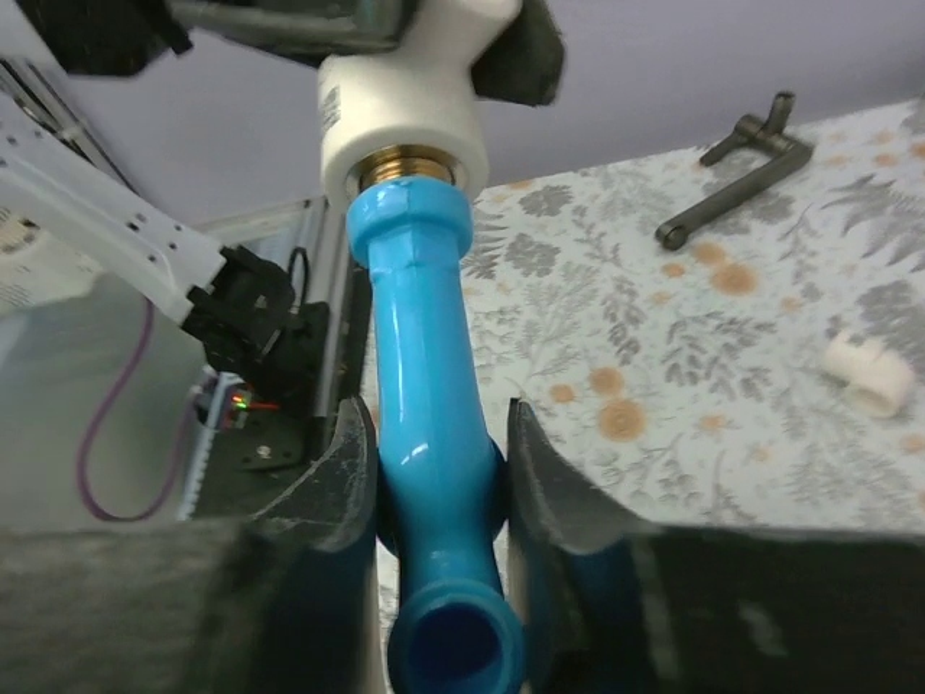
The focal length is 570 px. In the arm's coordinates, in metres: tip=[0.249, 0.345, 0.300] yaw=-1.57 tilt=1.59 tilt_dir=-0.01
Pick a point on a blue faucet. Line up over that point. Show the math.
Blue faucet: at (425, 391)
Going straight down, the gripper lands at: (451, 415)
Gap right in the image ≈ 0.005 m (as if seen from straight overhead; perspective puts the point's pixel left of the landing spot)
Gap up in the image ≈ -0.020 m (as if seen from straight overhead; perspective puts the point's pixel above the landing spot)
Image right, in the arm's axes = (cos(yaw), sin(yaw)) = (cos(-1.57), sin(-1.57)) = (0.001, -1.000)
Image up, in the arm's axes = (-sin(yaw), cos(yaw)) = (1.000, 0.001)
Move = gap right × image right + gap up × image up = 0.005 × (0.001, -1.000) + (-0.020) × (1.000, 0.001) = (-0.020, -0.005) m
Target = tip + move = (0.249, 0.345) + (-0.020, -0.005) = (0.229, 0.340) m
Distance to move = √((-0.020)² + (-0.005)²) = 0.021 m
Already lined up (within 0.02 m)? 0.021 ≥ 0.02, so no
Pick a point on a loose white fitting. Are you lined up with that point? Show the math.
Loose white fitting: at (867, 373)
Going straight down, the gripper lands at: (451, 415)
Gap right in the image ≈ 0.241 m
Gap up in the image ≈ 0.158 m
Image right, in the arm's axes = (cos(yaw), sin(yaw)) = (cos(-1.57), sin(-1.57)) = (0.001, -1.000)
Image up, in the arm's axes = (-sin(yaw), cos(yaw)) = (1.000, 0.001)
Move = gap right × image right + gap up × image up = 0.241 × (0.001, -1.000) + 0.158 × (1.000, 0.001) = (0.158, -0.241) m
Target = tip + move = (0.249, 0.345) + (0.158, -0.241) = (0.407, 0.104) m
Distance to move = √(0.158² + (-0.241)²) = 0.288 m
Lined up (within 0.02 m)? 0.288 ≥ 0.02, so no
